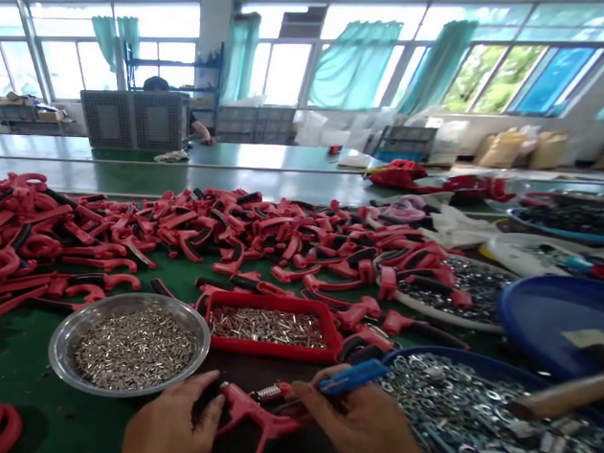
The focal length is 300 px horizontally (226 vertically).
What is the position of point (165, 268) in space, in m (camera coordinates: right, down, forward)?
(-0.259, 0.104, 0.534)

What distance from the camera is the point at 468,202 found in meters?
1.48

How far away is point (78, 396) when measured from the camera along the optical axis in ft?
0.78

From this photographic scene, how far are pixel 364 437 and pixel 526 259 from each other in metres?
0.71

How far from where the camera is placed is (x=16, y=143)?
5.35 meters

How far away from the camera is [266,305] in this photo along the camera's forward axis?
463 mm

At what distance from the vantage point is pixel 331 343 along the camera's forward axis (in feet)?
1.32

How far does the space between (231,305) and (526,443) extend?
359 millimetres

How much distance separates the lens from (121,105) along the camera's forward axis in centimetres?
156.1

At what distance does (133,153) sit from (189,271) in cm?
160.1

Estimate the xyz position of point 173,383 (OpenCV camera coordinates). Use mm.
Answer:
(-121, 210, 254)

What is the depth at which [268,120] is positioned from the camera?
5.13 m

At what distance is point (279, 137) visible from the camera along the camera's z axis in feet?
17.50

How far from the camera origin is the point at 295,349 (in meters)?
0.37

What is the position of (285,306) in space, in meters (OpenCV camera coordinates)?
(-0.024, 0.165, 0.469)

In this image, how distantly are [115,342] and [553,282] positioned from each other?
27.07 inches

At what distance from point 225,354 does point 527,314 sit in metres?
0.45
